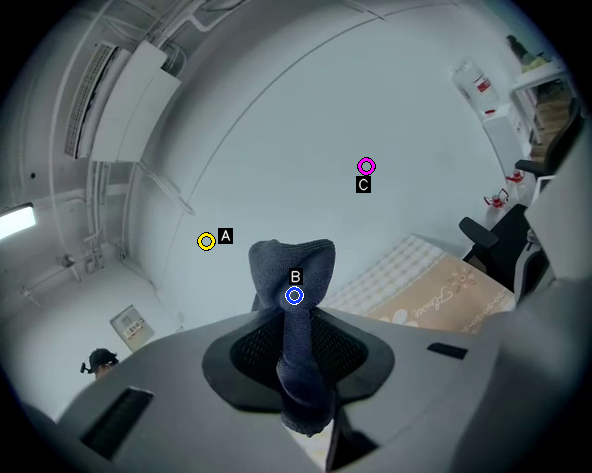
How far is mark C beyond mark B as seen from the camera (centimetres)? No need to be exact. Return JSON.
{"answer_cm": 66}
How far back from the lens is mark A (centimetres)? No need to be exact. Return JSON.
{"answer_cm": 114}
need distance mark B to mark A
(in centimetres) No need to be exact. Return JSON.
{"answer_cm": 132}
